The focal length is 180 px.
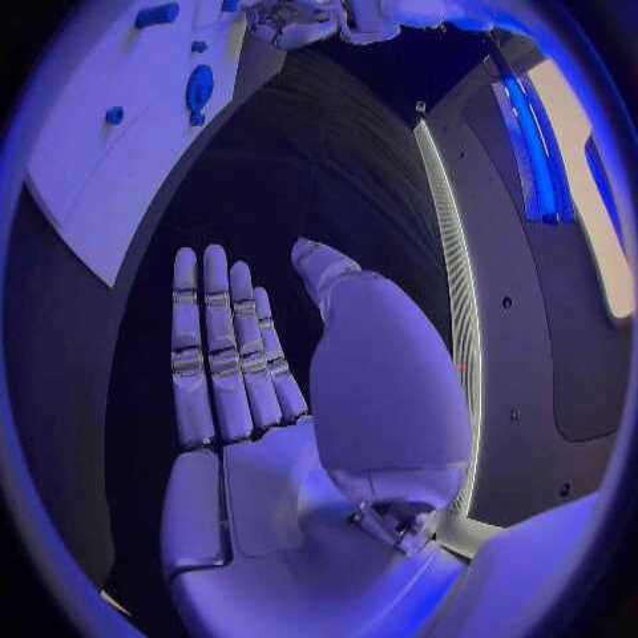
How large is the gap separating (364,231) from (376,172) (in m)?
0.55

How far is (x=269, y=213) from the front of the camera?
70.9cm

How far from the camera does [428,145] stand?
5.489 ft

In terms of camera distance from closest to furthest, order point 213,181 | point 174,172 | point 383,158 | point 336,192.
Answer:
point 174,172, point 213,181, point 336,192, point 383,158

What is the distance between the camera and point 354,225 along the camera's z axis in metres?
0.92

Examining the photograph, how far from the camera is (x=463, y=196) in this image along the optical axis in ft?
4.14

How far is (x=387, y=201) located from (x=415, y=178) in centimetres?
78.6

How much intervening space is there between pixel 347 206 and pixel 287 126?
0.54 metres

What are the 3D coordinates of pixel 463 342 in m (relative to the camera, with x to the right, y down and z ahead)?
(1.174, 0.149, 1.125)

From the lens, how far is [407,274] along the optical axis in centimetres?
107.5

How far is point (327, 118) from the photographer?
1003 millimetres

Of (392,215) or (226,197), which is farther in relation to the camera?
(392,215)

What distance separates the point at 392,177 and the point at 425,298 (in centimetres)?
84.1

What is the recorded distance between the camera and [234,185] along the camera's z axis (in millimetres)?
657

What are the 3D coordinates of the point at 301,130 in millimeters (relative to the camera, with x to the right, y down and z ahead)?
(-78, -917, 871)

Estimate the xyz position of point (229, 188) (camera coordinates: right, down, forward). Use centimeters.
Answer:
(-36.1, -44.7, 64.5)

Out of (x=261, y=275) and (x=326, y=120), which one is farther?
(x=326, y=120)

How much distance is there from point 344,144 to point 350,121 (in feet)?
1.14

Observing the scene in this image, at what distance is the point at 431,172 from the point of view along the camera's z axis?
5.222 feet

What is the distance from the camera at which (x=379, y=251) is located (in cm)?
98.2

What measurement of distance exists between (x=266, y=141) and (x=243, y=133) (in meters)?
0.13

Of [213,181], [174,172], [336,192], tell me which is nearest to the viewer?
[174,172]

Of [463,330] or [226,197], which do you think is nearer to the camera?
[226,197]
